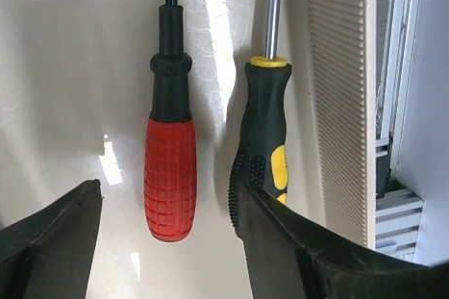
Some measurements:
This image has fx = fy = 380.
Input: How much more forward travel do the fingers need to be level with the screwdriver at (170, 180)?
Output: 0.6 cm
